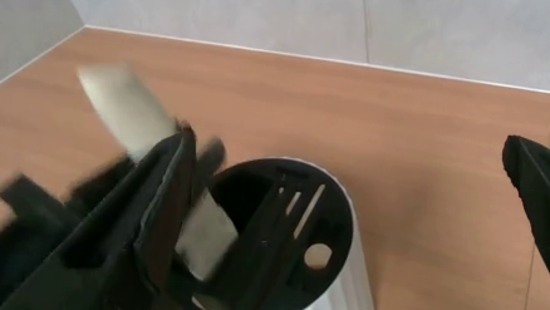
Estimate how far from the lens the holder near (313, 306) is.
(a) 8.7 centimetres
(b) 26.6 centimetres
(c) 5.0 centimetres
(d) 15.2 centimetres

b

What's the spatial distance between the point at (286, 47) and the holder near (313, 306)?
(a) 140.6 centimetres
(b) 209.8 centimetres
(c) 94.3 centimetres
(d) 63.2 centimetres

d

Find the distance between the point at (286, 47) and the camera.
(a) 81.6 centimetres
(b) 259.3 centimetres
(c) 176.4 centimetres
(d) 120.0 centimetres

a

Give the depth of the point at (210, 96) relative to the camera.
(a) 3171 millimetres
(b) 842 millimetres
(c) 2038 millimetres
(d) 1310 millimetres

b

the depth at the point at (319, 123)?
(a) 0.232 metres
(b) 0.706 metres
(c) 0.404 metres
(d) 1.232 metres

b

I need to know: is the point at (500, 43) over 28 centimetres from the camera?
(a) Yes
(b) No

a

